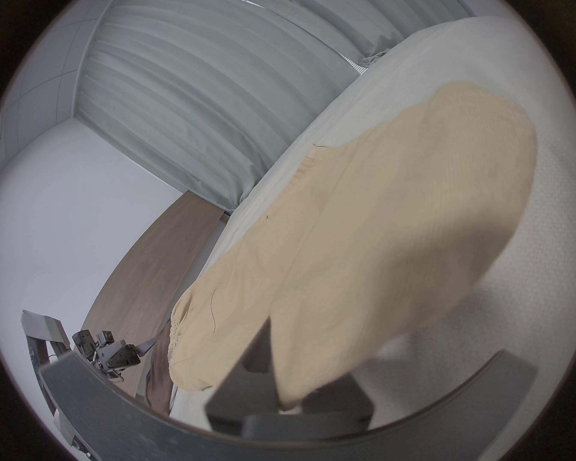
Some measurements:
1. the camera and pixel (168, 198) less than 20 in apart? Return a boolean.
false
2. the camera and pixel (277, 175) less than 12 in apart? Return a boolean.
false
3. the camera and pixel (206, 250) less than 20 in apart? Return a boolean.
false
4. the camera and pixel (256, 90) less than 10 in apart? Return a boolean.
false
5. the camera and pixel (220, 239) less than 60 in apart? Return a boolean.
true
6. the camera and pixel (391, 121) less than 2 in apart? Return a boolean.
false
